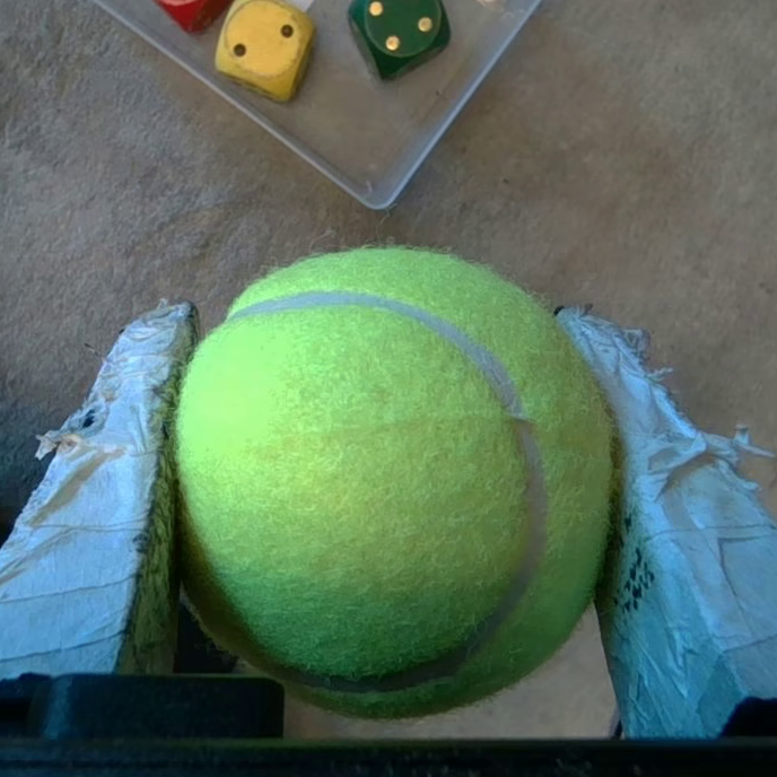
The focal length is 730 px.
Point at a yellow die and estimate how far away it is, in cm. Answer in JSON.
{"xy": [269, 29], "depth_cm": 43.1}
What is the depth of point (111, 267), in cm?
51.4
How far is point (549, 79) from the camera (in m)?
0.482
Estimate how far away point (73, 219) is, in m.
0.508
